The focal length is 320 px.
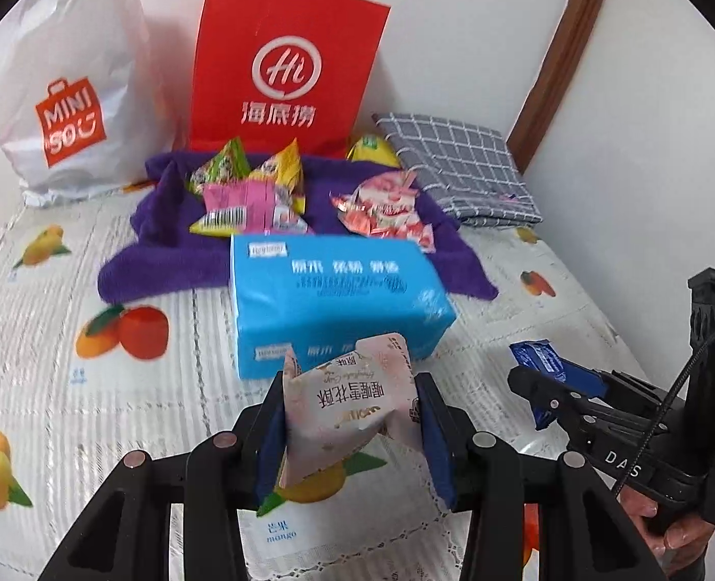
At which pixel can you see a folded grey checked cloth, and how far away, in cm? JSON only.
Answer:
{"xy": [456, 170], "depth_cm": 50.4}

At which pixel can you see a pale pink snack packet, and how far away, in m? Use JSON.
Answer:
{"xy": [349, 405], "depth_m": 0.098}

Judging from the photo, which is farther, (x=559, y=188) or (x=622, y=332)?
(x=559, y=188)

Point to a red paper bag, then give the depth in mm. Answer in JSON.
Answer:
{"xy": [282, 63], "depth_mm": 297}

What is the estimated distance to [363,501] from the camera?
0.521ft

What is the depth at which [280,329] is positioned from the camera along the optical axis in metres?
0.174

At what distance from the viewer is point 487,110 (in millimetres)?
567

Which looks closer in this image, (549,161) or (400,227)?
(400,227)

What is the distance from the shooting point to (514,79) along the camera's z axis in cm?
52.4

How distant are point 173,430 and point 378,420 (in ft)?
0.464

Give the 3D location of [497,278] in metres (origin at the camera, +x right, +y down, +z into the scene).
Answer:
(0.181, -0.016, 0.380)

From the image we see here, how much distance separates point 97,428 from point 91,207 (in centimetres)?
27.7

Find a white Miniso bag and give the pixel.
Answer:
[68,83]

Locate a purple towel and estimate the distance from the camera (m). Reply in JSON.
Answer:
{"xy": [165, 252], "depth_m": 0.207}

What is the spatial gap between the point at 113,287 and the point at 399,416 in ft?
0.754

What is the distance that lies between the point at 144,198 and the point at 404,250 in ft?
0.846

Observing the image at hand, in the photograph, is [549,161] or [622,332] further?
[549,161]

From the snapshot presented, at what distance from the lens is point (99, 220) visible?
25.7cm

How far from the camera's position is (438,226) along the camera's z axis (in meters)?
0.374

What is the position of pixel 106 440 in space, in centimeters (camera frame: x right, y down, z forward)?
(-15.7, 9.2, 13.3)

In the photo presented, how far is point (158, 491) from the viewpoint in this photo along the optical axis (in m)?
0.056

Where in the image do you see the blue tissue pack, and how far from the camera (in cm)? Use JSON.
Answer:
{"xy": [333, 293], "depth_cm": 19.6}

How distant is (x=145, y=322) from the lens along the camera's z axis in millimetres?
201
